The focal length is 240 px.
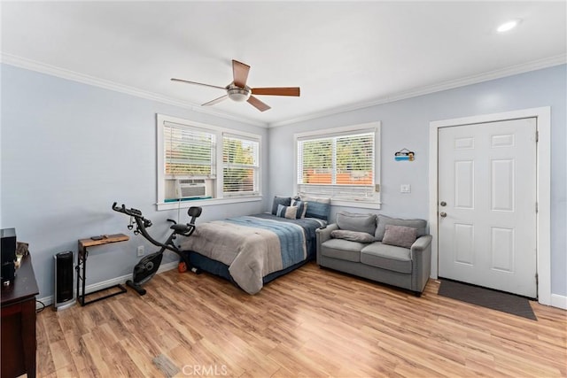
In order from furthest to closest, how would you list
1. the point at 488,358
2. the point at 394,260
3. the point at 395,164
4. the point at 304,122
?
the point at 304,122 > the point at 395,164 > the point at 394,260 > the point at 488,358

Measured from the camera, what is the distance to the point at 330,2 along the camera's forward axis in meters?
1.74

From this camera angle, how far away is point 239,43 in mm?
2256

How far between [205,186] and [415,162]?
133 inches

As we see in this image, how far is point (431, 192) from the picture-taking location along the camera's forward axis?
11.0 ft

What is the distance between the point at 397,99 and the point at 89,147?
419 cm

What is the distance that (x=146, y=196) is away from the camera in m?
3.49

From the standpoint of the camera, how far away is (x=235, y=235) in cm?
320

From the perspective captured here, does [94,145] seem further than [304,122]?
No

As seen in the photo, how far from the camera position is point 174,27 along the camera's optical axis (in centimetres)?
203

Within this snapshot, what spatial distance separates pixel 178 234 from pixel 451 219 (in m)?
3.76

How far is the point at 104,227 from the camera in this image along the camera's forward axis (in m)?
3.09

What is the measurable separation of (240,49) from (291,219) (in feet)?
9.21

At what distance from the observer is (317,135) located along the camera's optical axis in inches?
182

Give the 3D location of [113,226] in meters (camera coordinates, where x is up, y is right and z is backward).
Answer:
(-0.48, -2.21, -3.17)

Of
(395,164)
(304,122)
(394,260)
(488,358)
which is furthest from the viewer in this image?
(304,122)

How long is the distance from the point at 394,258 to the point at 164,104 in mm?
3854

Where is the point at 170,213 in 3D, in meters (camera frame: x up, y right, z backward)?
(-0.39, -1.75, -3.78)

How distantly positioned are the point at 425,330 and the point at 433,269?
1374 mm

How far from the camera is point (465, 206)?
10.3 ft

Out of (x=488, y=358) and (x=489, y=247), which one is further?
(x=489, y=247)

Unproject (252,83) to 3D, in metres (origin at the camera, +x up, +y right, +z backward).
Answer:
(1.38, -0.41, -3.18)

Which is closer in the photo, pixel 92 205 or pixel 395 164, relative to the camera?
pixel 92 205
